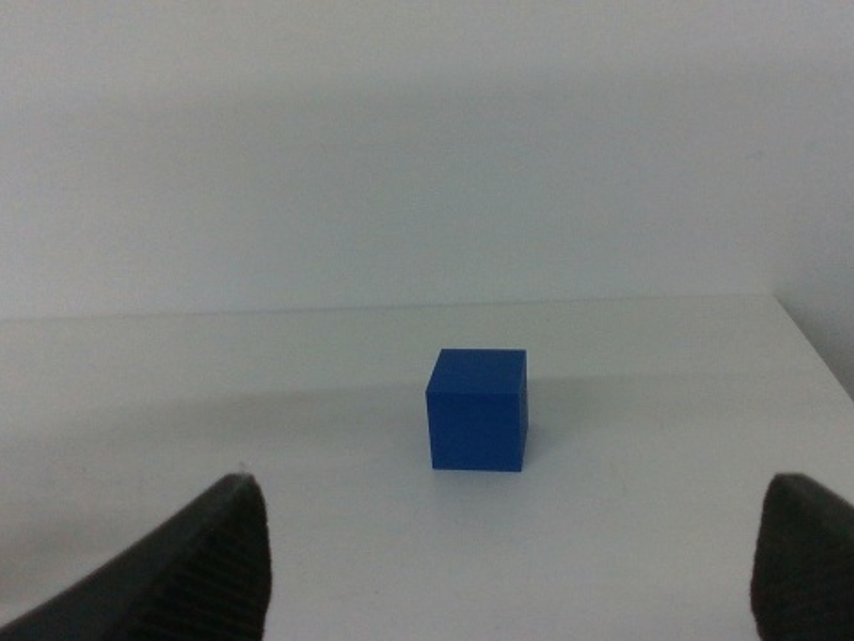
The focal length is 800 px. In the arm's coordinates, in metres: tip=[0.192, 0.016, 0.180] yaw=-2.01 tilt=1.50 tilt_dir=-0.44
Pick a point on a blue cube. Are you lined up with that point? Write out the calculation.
Blue cube: at (477, 408)
Going straight down, the gripper lands: below the picture
Error right in the picture ~ -0.007 m
Error up in the picture ~ 0.273 m
Picture right, in the arm's axes = (cos(yaw), sin(yaw)) = (cos(-2.01), sin(-2.01)) = (-0.425, -0.905)
Picture up, in the arm's axes = (-sin(yaw), cos(yaw)) = (0.905, -0.425)
Move = error right * picture right + error up * picture up = -0.007 * (-0.425, -0.905) + 0.273 * (0.905, -0.425) = (0.250, -0.110) m
Goal = tip + move = (0.192, 0.016) + (0.250, -0.110) = (0.442, -0.094) m
Length of the move = sqrt(0.250**2 + (-0.110)**2) = 0.273 m
Lined up (within 0.02 m)? 0.273 >= 0.02, so no
